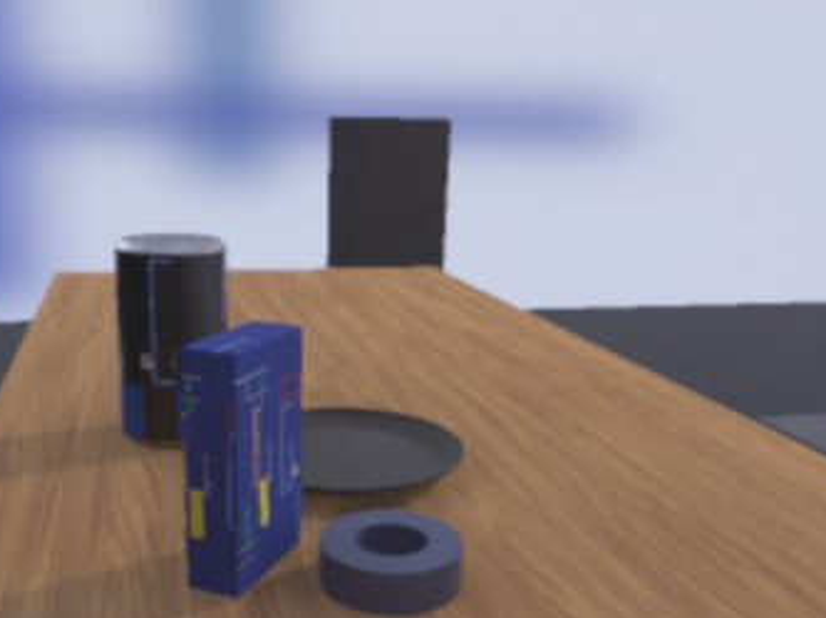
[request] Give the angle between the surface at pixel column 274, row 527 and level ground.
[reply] 90°.
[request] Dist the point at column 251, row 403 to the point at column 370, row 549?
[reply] 0.092 m.
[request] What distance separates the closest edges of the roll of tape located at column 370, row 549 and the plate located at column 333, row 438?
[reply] 0.043 m.
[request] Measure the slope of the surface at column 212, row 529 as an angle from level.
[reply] 90°.
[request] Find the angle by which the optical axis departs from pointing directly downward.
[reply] 79°.
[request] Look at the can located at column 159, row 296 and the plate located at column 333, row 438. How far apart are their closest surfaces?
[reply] 0.012 m.
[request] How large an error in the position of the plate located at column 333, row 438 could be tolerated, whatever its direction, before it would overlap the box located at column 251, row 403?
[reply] 0.037 m.
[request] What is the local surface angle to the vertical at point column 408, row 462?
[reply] 90°.
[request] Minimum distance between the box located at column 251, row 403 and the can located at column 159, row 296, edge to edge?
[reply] 0.124 m.
